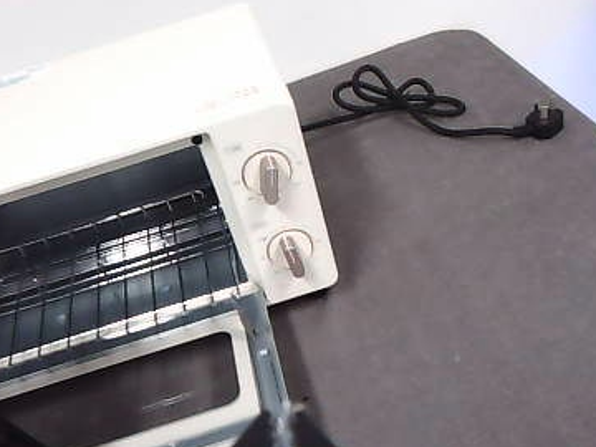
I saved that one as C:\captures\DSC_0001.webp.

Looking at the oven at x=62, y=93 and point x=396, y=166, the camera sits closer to the oven at x=62, y=93.
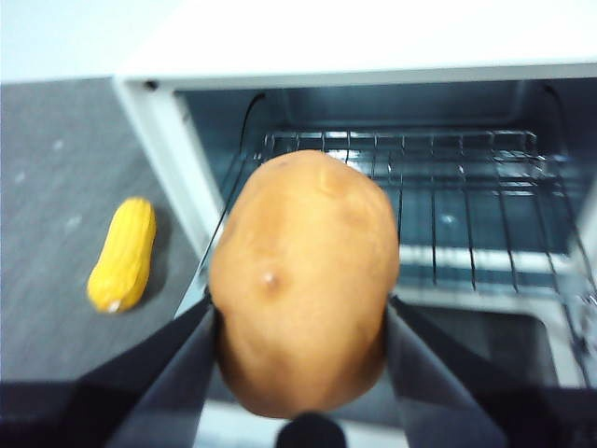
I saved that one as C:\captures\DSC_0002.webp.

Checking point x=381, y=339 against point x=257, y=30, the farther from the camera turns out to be point x=257, y=30.
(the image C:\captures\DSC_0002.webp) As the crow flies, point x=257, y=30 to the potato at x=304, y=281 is 22 centimetres.
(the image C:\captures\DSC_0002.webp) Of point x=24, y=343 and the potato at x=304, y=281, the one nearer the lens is the potato at x=304, y=281.
